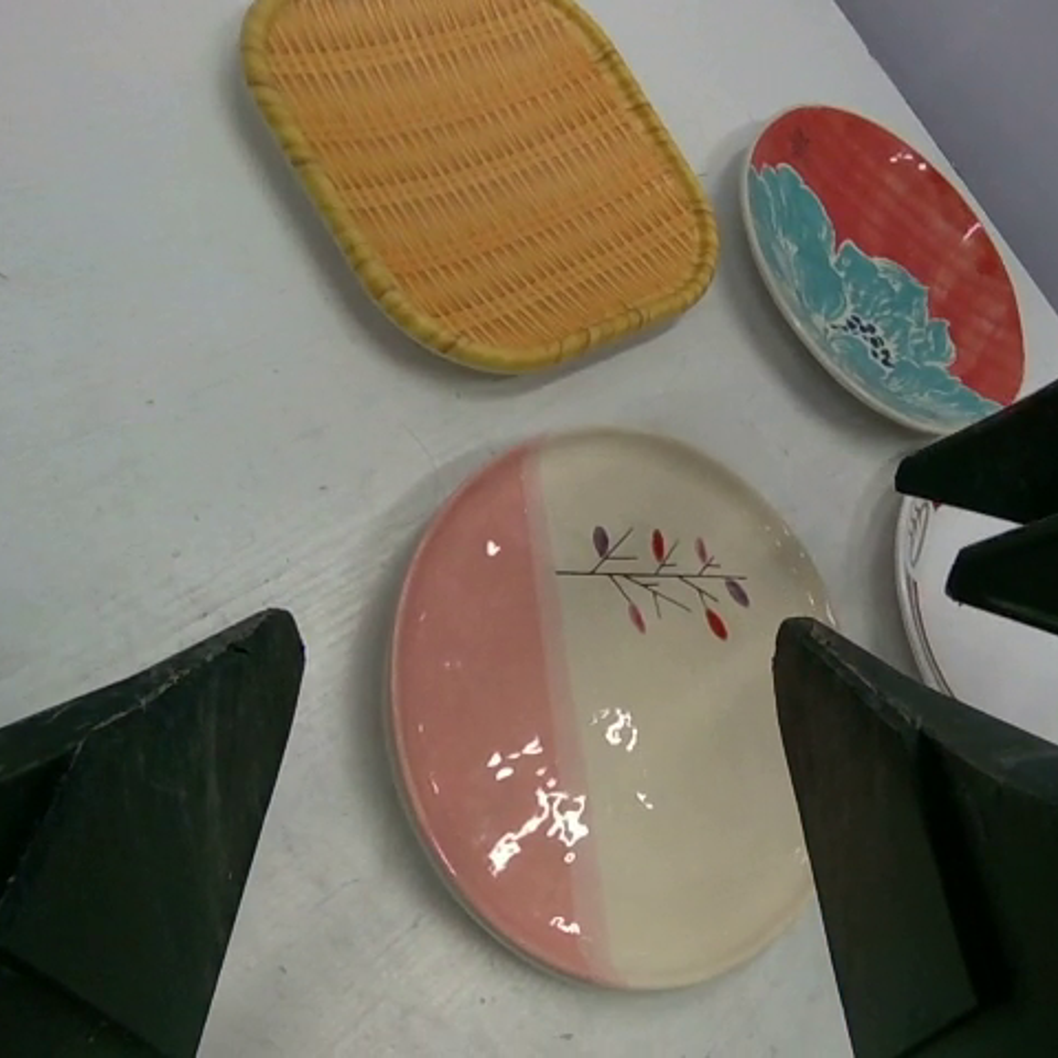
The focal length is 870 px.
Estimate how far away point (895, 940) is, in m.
0.095
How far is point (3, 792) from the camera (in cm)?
7.4
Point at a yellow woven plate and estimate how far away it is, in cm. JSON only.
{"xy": [503, 188], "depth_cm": 39.7}
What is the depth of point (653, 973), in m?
0.299
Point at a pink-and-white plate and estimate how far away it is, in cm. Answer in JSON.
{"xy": [602, 589], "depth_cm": 33.9}
